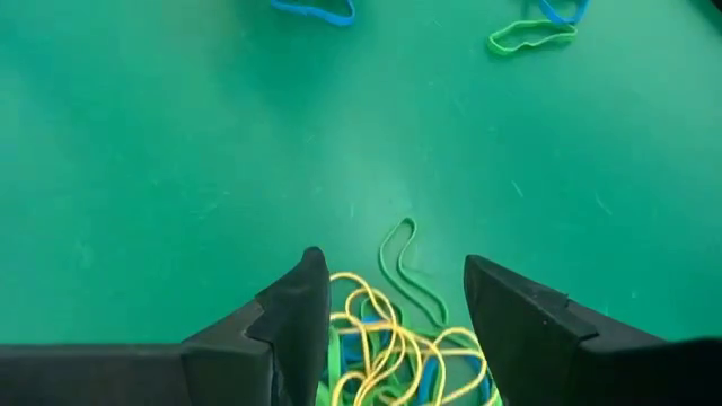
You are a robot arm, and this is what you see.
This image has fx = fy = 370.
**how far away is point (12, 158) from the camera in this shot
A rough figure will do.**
Point (12, 158) has a depth from the camera of 24 centimetres.

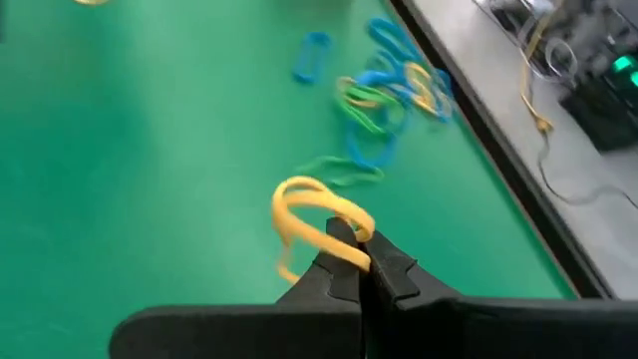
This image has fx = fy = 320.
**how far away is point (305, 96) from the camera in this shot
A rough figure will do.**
Point (305, 96) has a depth from the camera of 31 centimetres.

